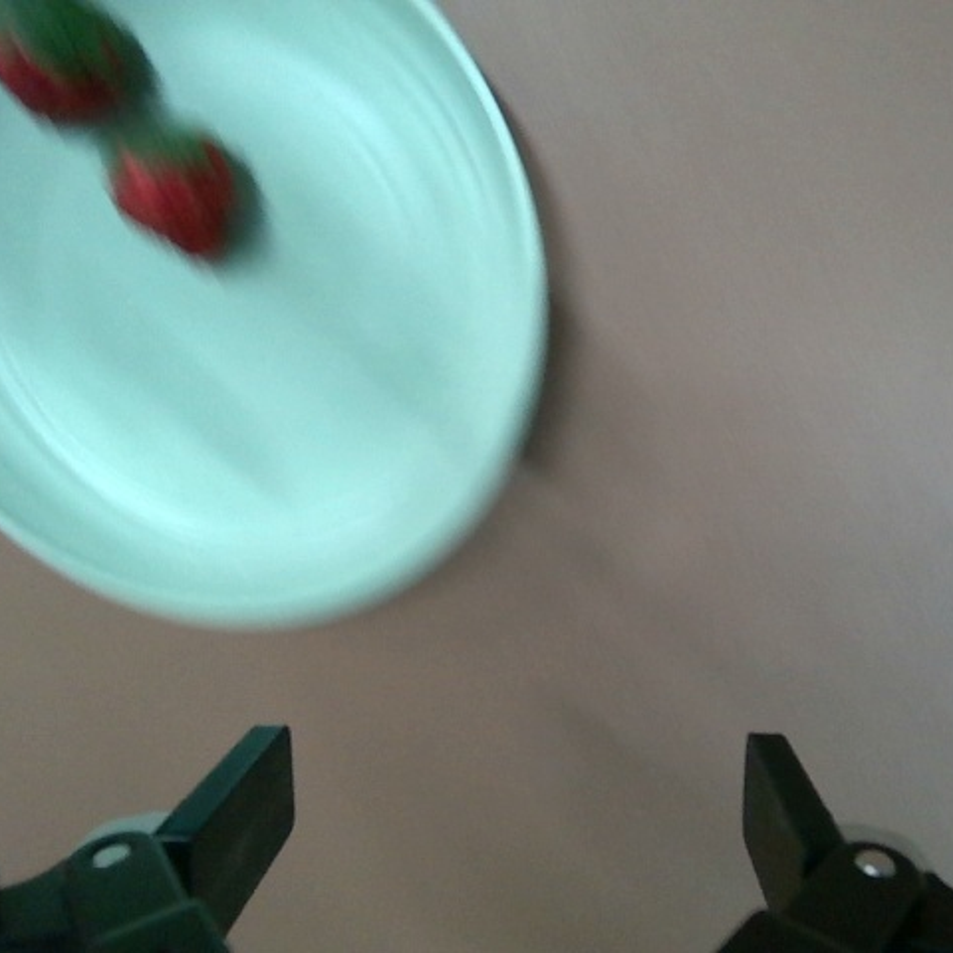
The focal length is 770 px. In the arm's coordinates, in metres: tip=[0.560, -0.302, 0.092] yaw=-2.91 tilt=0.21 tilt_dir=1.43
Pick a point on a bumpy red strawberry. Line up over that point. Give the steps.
Bumpy red strawberry: at (56, 50)
Spot straight below the gripper: (558, 591)
Gap right in the picture ≈ -0.129 m
Gap up in the picture ≈ 0.162 m
Picture right, in the arm's axes = (cos(yaw), sin(yaw)) = (cos(-2.91), sin(-2.91)) = (-0.973, -0.230)
Picture up, in the arm's axes = (-sin(yaw), cos(yaw)) = (0.230, -0.973)
Move = gap right * picture right + gap up * picture up = -0.129 * (-0.973, -0.230) + 0.162 * (0.230, -0.973) = (0.163, -0.128) m
Goal = tip + move = (0.560, -0.302) + (0.163, -0.128) = (0.723, -0.430) m
Length of the move = sqrt(0.163^2 + (-0.128)^2) = 0.207 m
Already lined up (within 0.02 m)? 0.207 >= 0.02, so no
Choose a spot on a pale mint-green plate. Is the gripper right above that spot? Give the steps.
Pale mint-green plate: at (251, 441)
Spot straight below the gripper: (558, 591)
Gap right in the picture ≈ -0.095 m
Gap up in the picture ≈ 0.053 m
Picture right, in the arm's axes = (cos(yaw), sin(yaw)) = (cos(-2.91), sin(-2.91)) = (-0.973, -0.230)
Picture up, in the arm's axes = (-sin(yaw), cos(yaw)) = (0.230, -0.973)
Move = gap right * picture right + gap up * picture up = -0.095 * (-0.973, -0.230) + 0.053 * (0.230, -0.973) = (0.105, -0.030) m
Goal = tip + move = (0.560, -0.302) + (0.105, -0.030) = (0.665, -0.332) m
Length of the move = sqrt(0.105^2 + (-0.030)^2) = 0.109 m
Lined up (within 0.02 m)? 0.109 >= 0.02, so no
